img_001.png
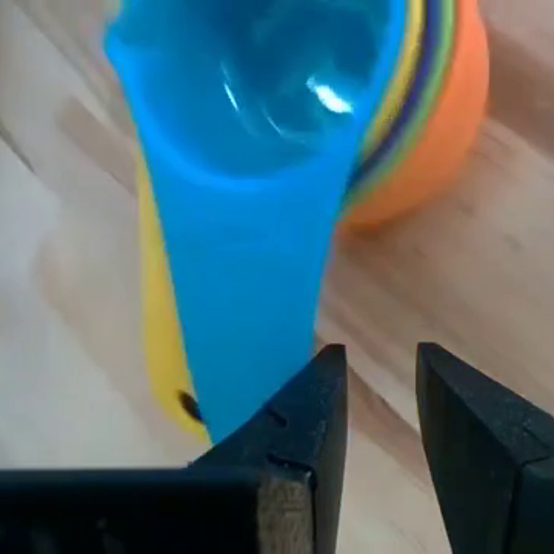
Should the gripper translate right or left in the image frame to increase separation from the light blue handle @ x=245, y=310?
right
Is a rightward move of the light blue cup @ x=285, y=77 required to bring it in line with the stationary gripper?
yes
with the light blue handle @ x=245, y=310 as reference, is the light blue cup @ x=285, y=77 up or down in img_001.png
up
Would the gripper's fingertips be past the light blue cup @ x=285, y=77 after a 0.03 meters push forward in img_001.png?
no
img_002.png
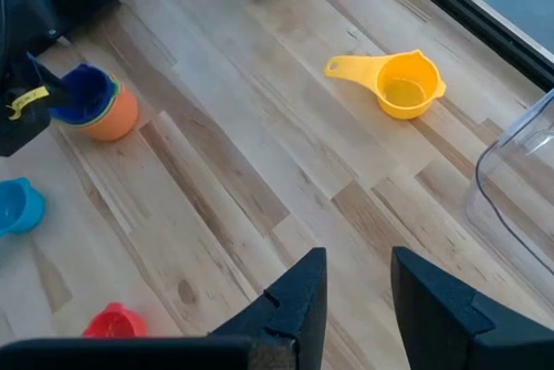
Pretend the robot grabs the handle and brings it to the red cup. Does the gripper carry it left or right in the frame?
left
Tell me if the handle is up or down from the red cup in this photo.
up
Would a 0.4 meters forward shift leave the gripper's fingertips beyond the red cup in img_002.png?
yes
